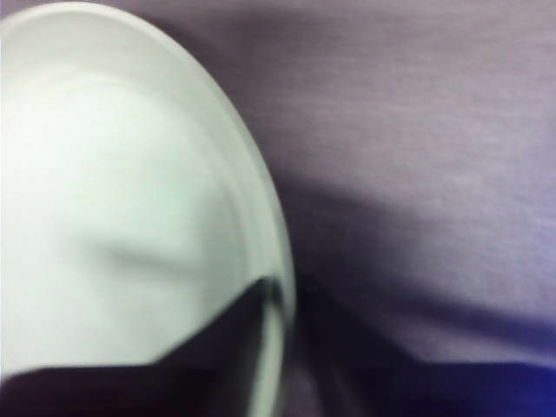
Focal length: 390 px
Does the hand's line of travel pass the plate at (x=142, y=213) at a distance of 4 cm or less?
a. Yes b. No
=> b.
